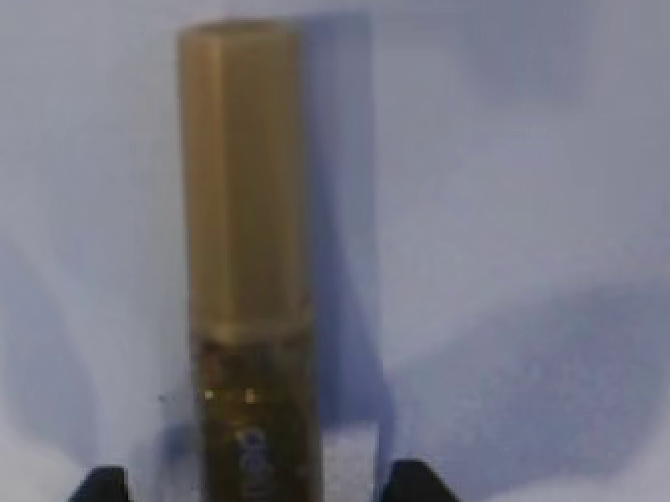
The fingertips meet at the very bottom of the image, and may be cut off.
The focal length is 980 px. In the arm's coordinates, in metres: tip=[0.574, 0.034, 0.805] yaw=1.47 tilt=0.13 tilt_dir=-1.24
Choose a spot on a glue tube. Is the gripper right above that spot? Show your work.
Glue tube: pixel (251, 446)
Spot straight below the gripper: (249, 492)
Gap right in the picture ~ 0.001 m
Gap up in the picture ~ 0.012 m
Picture right, in the arm's axes = (cos(yaw), sin(yaw)) = (cos(1.47), sin(1.47)) = (0.101, 0.995)
Picture up, in the arm's axes = (-sin(yaw), cos(yaw)) = (-0.995, 0.101)
Move = gap right * picture right + gap up * picture up = 0.001 * (0.101, 0.995) + 0.012 * (-0.995, 0.101) = (-0.012, 0.002) m
Target = tip + move = (0.574, 0.034) + (-0.012, 0.002) = (0.562, 0.036) m
Length of the move = sqrt((-0.012)**2 + 0.002**2) = 0.012 m
Lined up (within 0.02 m)? 0.012 < 0.02, so yes
